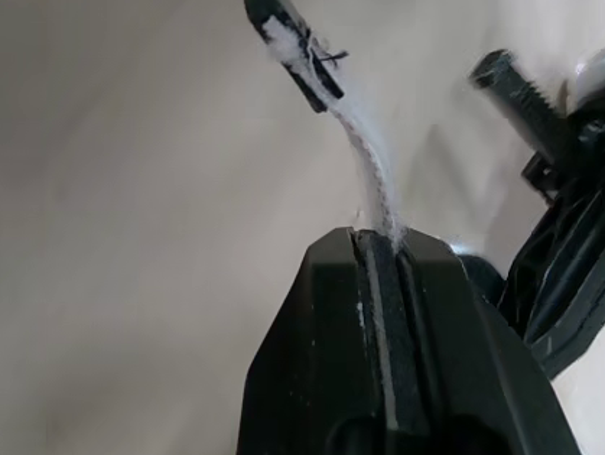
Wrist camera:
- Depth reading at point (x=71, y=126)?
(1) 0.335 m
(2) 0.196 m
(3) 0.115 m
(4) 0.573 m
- (3) 0.115 m
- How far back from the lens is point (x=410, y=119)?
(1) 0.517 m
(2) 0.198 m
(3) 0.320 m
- (2) 0.198 m
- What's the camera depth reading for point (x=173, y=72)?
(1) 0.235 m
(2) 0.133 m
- (2) 0.133 m
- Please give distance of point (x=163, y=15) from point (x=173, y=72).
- 0.014 m.
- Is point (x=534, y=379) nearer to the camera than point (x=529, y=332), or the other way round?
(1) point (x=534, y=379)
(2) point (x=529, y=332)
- (1) point (x=534, y=379)
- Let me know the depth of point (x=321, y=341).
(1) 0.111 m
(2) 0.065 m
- (2) 0.065 m
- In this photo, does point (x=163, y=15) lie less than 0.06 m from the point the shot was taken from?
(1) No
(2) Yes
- (1) No
